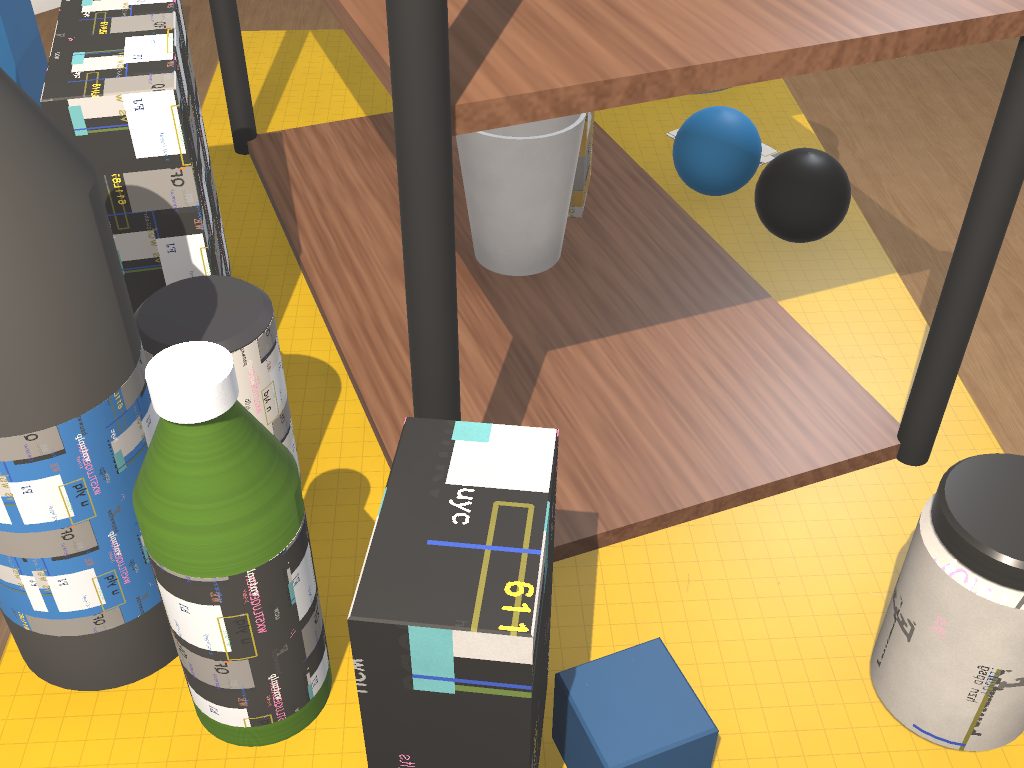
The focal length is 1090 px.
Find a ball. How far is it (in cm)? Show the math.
Location: (802, 195)
Endpoints: (754, 195), (850, 195)
Size in the image = 850 - 754 = 96 px
Actual size ≈ 6.5 cm
Depth = focal length * actual size / size in the image = 1090 * 6.5 / 96 = 73.8 cm
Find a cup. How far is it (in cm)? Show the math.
Location: (520, 191)
Endpoints: (467, 208), (571, 191)
Size in the image = sqrt((571 - 467)^2 + (208 - 191)^2) = 105 px
Actual size ≈ 6.9 cm
Depth = focal length * actual size / size in the image = 1090 * 6.9 / 105 = 71.6 cm
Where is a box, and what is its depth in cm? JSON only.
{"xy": [458, 598], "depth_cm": 34.1}
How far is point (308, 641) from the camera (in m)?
0.456
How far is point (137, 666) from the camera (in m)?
0.495
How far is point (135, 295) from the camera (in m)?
0.575
